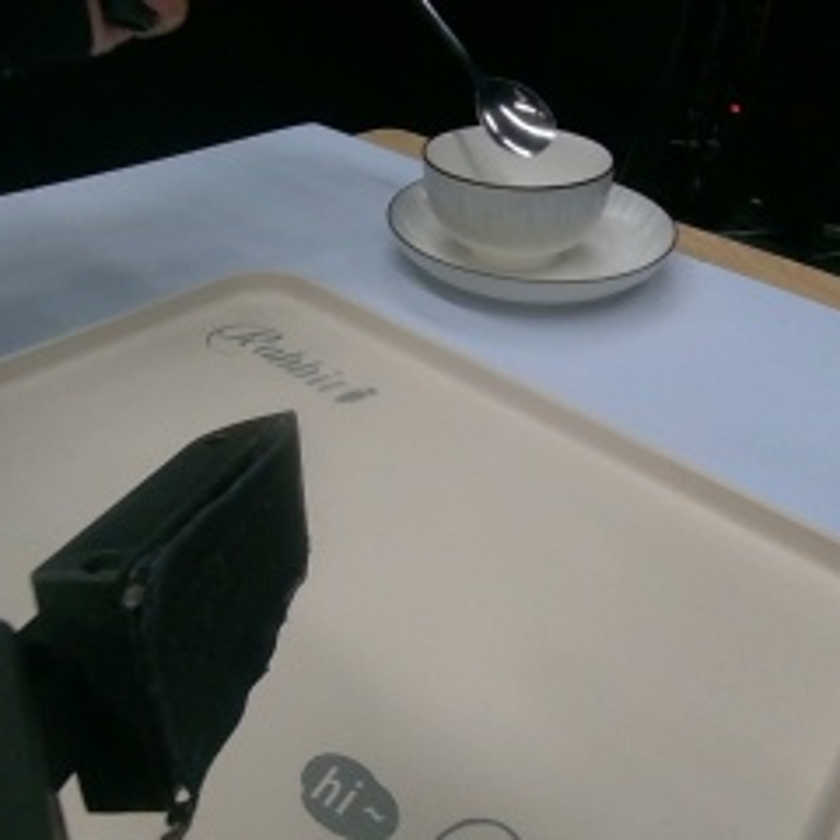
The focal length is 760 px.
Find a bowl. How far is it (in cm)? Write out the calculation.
Position in the image: (516, 204)
Endpoints: (432, 196), (607, 196)
Apparent size = 607 - 432 = 175 px
Actual size ≈ 9.9 cm
Depth = focal length · actual size / apparent size = 760 · 9.9 / 175 = 43.0 cm
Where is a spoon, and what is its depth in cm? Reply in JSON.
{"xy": [516, 113], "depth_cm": 45.8}
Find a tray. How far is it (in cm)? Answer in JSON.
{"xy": [593, 656], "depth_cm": 25.3}
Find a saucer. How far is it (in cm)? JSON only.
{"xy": [624, 250], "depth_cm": 47.6}
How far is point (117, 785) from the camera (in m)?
0.07
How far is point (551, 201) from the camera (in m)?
0.41
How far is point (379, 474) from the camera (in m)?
0.32
